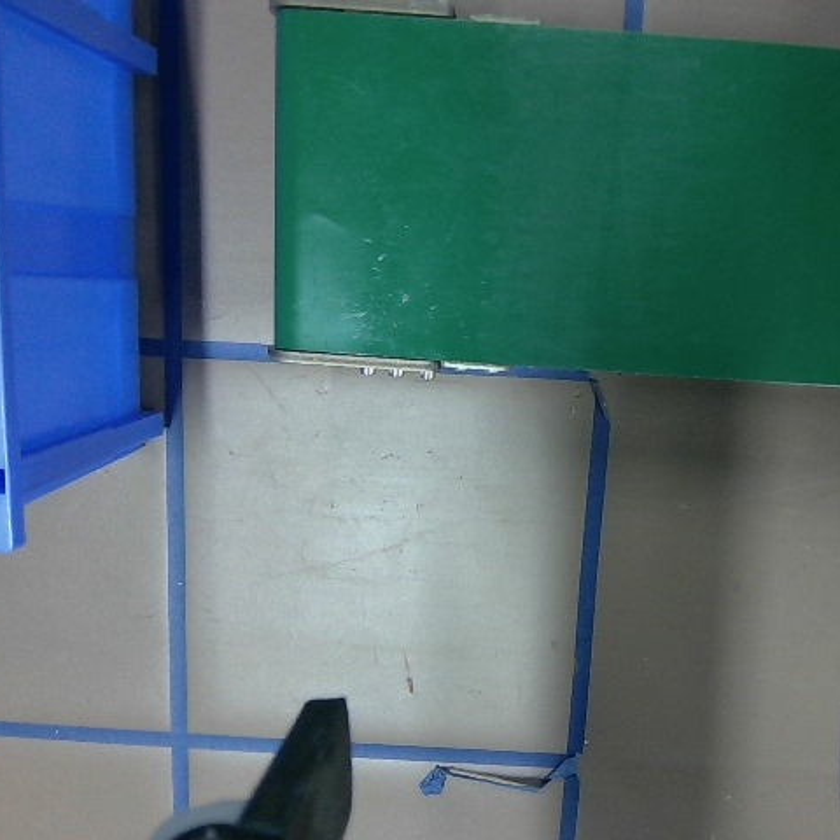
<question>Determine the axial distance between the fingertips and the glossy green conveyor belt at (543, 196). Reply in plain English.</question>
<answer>The glossy green conveyor belt is 23.0 cm ahead.</answer>
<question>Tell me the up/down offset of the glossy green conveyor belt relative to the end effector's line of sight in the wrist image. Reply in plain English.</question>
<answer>13.7 cm up.</answer>
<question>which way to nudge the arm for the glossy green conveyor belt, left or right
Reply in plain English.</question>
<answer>Left.</answer>
